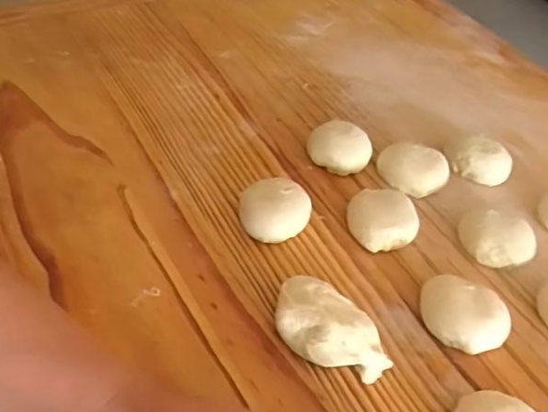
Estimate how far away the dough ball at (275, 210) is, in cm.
51.6
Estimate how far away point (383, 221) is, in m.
0.50
